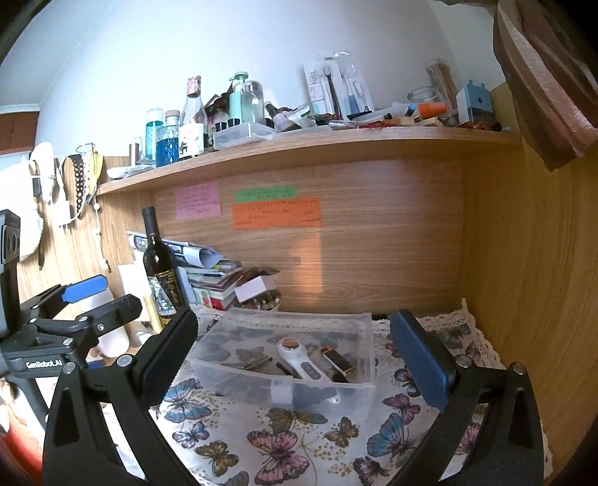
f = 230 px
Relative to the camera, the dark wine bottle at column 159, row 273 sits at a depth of 388 mm.
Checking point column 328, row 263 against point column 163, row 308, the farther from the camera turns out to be point column 328, row 263.
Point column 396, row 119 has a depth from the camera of 210 mm.
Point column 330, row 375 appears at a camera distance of 314 mm.
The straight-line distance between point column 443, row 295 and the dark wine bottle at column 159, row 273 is 601 mm.
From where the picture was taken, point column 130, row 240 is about 456 mm away.
